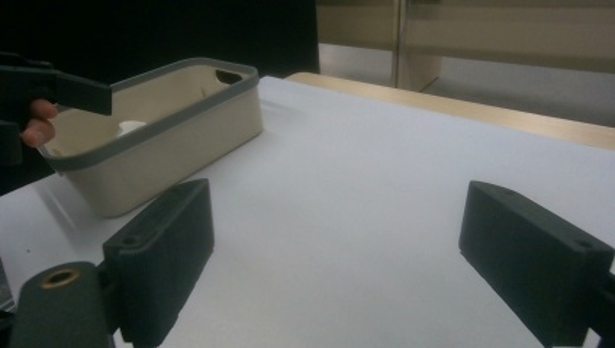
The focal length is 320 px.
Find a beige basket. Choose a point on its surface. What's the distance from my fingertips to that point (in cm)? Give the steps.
Where the fingertips would meet: pixel (331, 198), depth ≈ 11.2 cm
Beige basket: pixel (199, 112), depth ≈ 37.1 cm
Ahead = object depth − fingertip depth = 37.1 − 11.2 = 25.9 cm
Right of the fingertips ≈ -13.5 cm
Down from the fingertips ≈ -8.2 cm
Straight-line distance = √(ahead² + right² + down²) = √(25.9² + (-13.5)² + (-8.2)²) = 30.3 cm
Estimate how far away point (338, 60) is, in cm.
279.0
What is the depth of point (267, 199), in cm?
34.7
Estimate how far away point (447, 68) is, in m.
2.328
